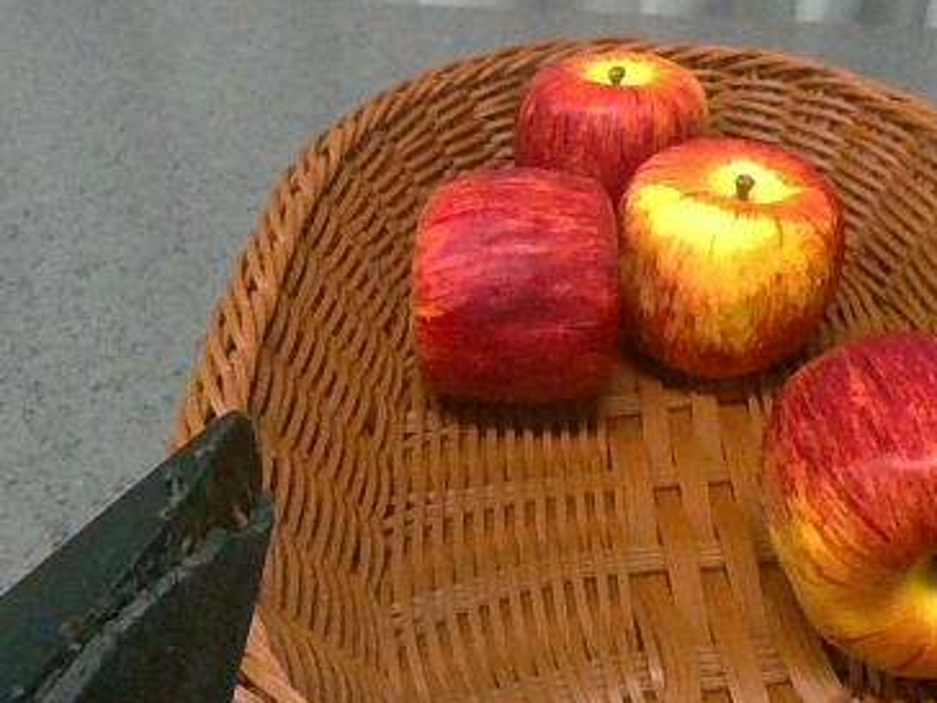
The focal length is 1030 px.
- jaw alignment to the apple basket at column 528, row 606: left by 20 mm; down by 138 mm
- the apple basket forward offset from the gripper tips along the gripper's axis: 89 mm
